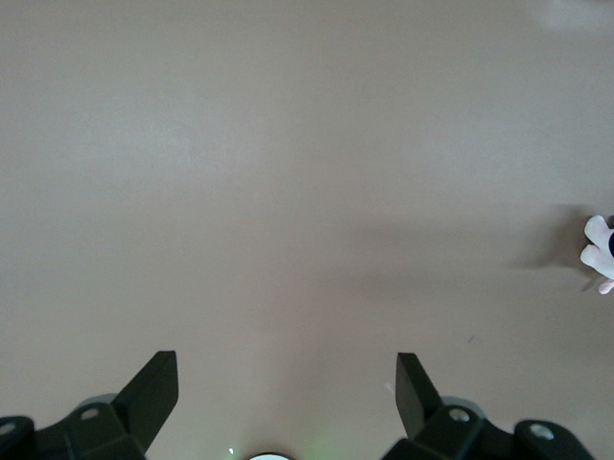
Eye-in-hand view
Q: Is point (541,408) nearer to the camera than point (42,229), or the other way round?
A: point (42,229)
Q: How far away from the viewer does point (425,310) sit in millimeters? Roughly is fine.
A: 708
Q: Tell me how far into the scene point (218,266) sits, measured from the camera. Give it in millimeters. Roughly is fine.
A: 678
